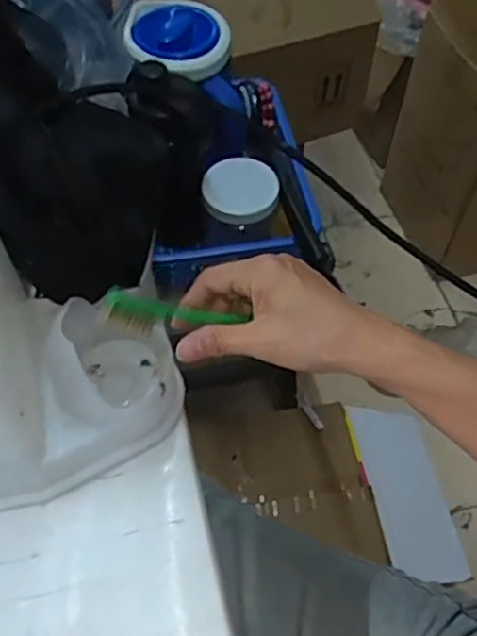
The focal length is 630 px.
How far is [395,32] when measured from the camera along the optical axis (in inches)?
63.05

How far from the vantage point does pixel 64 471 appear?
1.406ft

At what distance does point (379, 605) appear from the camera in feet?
1.710

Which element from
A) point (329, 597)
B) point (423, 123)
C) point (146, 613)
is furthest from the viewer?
point (423, 123)

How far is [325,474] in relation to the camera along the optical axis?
1.038 m

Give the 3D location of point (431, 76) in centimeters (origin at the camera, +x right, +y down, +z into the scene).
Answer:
(41.1, -51.2, 137.7)

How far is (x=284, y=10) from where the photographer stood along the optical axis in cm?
113.6

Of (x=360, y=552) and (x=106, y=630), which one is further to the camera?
(x=360, y=552)

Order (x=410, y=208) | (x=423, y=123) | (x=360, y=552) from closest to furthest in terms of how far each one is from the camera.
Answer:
(x=360, y=552)
(x=423, y=123)
(x=410, y=208)

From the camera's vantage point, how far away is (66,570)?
409 mm

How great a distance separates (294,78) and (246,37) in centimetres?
12.9

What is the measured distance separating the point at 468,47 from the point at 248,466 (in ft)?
2.906

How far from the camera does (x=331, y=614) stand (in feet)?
1.751

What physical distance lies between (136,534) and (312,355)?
178 mm

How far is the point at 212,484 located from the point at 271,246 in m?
0.291

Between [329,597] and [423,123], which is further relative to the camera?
[423,123]

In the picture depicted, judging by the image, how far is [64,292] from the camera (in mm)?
426

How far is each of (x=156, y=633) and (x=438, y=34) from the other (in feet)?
4.189

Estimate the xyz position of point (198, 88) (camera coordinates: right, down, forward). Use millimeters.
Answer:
(-47, -269, 754)

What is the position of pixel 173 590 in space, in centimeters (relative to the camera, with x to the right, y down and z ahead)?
(-4.3, 18.0, 40.3)

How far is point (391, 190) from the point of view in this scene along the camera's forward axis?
1.708 metres

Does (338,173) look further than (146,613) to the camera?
Yes

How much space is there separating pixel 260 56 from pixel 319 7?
13.3cm
